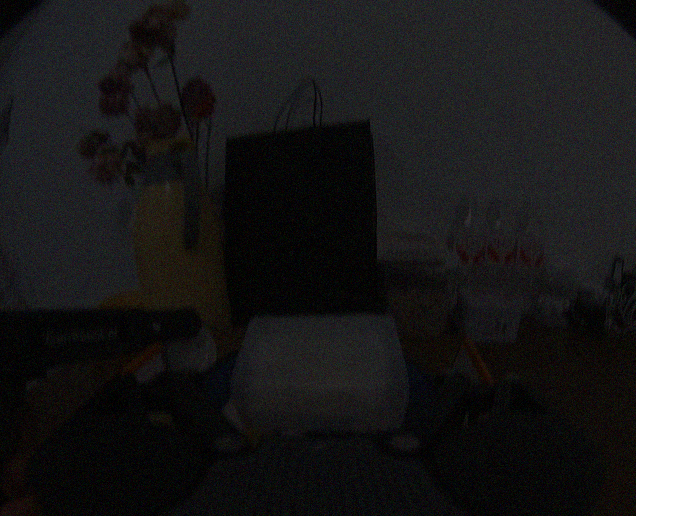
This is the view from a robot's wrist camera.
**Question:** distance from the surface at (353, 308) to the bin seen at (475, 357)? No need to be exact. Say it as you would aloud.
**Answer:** twenty-three centimetres

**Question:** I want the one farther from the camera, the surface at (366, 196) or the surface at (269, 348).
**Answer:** the surface at (366, 196)

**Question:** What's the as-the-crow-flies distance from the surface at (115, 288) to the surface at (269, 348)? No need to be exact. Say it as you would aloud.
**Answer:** eighty-six centimetres

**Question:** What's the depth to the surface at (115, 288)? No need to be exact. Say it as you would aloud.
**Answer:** seventy-five centimetres

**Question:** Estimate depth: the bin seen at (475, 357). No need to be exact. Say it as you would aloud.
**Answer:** twenty-four centimetres

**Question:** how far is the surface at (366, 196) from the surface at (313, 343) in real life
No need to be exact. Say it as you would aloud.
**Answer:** thirty-two centimetres

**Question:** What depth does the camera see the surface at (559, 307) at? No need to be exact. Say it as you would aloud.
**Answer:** forty-two centimetres

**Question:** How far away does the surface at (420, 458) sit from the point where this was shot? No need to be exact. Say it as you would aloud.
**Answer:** five centimetres

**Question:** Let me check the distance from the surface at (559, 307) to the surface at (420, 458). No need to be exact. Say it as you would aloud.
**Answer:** fifty-eight centimetres

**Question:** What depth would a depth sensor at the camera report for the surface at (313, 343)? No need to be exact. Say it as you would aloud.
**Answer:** thirteen centimetres

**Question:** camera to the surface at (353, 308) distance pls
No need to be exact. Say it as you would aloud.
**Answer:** forty-five centimetres

